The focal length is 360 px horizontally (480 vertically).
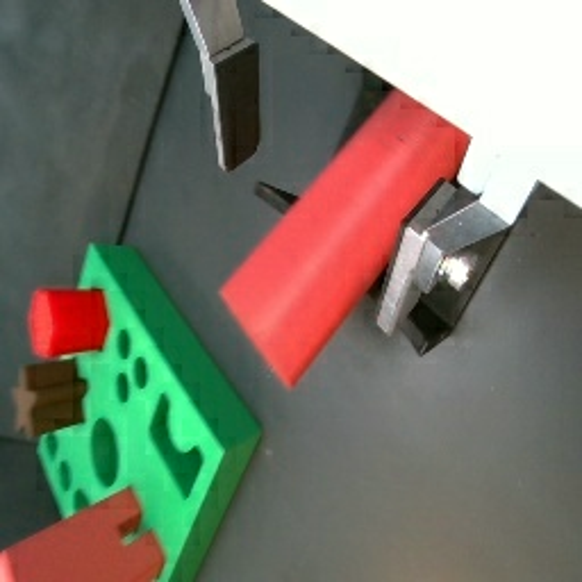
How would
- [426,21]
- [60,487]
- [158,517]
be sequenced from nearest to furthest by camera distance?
[426,21]
[158,517]
[60,487]

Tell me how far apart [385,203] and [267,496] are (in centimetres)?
22.2

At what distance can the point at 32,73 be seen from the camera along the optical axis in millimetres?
346

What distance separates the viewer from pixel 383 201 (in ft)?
0.57

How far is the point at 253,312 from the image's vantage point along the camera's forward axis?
0.16 meters

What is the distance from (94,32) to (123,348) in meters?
0.23

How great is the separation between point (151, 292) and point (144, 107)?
0.477 feet

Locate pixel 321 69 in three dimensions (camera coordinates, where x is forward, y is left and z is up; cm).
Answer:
(27.5, -2.9, 13.0)

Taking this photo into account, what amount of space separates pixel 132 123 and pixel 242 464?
28.4 cm

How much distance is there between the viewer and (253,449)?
0.31 m

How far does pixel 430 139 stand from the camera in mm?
180

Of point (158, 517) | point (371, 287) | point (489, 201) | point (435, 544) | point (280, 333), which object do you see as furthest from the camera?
point (158, 517)

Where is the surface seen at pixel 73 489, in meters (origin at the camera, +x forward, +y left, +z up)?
(0.393, 0.235, -0.164)

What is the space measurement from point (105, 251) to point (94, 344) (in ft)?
0.25

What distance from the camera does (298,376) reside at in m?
0.17

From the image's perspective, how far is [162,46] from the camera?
1.164ft

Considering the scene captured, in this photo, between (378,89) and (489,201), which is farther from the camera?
(378,89)

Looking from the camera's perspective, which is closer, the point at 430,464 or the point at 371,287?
the point at 371,287

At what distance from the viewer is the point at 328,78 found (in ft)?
0.89

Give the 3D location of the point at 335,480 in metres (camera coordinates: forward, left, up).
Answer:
(0.271, -0.039, -0.107)

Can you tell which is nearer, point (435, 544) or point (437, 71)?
point (437, 71)

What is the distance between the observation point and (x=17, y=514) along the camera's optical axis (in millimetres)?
437
